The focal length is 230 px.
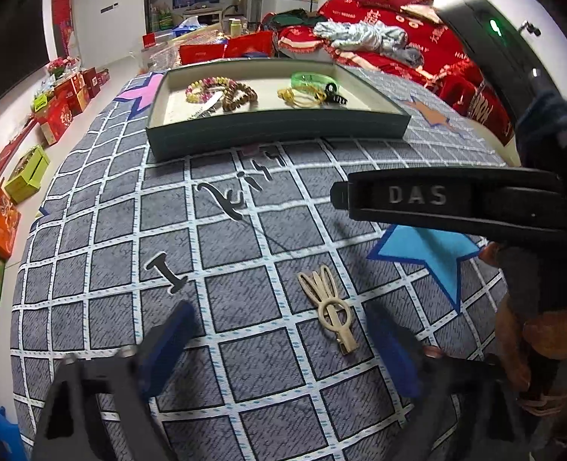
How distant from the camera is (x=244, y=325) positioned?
117 mm

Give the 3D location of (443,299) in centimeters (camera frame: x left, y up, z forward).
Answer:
(-11.8, -4.9, 13.6)

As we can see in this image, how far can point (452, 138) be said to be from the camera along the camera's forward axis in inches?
12.07

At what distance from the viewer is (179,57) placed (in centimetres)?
59.3

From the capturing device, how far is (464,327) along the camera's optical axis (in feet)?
0.404

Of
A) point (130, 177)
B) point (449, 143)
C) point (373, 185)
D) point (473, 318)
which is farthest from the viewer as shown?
point (449, 143)

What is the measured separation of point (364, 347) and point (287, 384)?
4.8 centimetres

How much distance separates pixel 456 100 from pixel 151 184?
111.4 cm

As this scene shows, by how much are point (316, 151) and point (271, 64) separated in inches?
9.04

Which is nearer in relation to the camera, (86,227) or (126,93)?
(86,227)

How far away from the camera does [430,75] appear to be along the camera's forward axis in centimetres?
108.5

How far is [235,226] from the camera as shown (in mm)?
153

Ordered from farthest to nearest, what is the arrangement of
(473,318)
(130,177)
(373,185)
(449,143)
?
(449,143) > (130,177) > (473,318) > (373,185)

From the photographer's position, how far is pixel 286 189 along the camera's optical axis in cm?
17.7

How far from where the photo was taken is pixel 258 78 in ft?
1.049

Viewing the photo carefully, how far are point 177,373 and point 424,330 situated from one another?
0.151 meters

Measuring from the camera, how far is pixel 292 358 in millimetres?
109

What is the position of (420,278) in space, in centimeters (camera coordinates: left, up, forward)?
(-9.9, -3.4, 14.5)

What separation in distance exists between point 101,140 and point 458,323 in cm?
40.6

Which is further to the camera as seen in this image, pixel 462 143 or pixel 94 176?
pixel 462 143

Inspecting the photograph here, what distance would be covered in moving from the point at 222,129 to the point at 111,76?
7.824 feet

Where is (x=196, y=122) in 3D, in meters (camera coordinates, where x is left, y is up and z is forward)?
(0.071, 0.091, 0.170)

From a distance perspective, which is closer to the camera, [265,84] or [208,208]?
[208,208]
